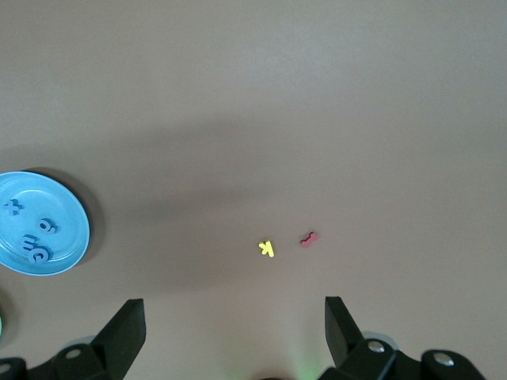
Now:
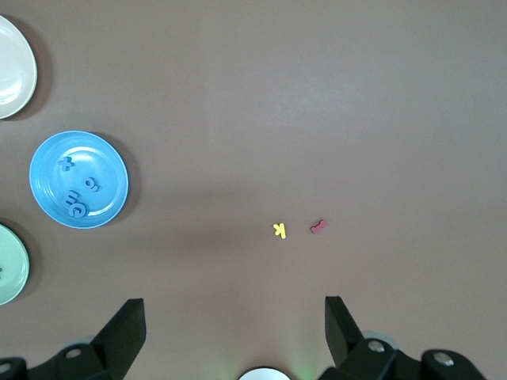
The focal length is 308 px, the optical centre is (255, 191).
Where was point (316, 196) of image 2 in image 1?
[303, 208]
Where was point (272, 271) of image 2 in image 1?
[263, 290]
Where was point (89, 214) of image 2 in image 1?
[54, 257]
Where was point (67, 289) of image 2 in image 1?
[49, 332]
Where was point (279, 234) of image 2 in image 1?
[266, 253]
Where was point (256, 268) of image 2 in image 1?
[246, 289]
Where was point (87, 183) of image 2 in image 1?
[42, 226]
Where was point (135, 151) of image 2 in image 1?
[89, 183]
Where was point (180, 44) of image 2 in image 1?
[115, 50]
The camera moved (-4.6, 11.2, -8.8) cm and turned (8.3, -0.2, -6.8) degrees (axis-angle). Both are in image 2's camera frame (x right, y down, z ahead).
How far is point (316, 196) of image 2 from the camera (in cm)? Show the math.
In image 1: (303, 208)
Lens distortion: small
With the camera's turn undone = (303, 208) rotated by (-8.3, 0.2, 6.8) degrees = (300, 259)
Disparity in y = 259 − 196 = 63 px
Pixels from centre = 259 − 191 = 68 px
Depth = (focal length × move down − pixels from centre × move ahead) ÷ disparity = (308 × 11.2 − 68 × (-8.8)) ÷ 63 = (3449.6 − (-598.4)) ÷ 63 = 4048 ÷ 63 = 64.3 cm
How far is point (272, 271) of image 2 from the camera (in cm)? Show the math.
In image 1: (263, 290)
Lens distortion: small
With the camera's turn undone = (263, 290) rotated by (-8.3, 0.2, 6.8) degrees = (249, 342)
Disparity in y = 342 − 271 = 71 px
Pixels from centre = 342 − 191 = 151 px
Depth = (focal length × move down − pixels from centre × move ahead) ÷ disparity = (308 × 11.2 − 151 × (-8.8)) ÷ 71 = (3449.6 − (-1328.8)) ÷ 71 = 4778.4 ÷ 71 = 67.3 cm
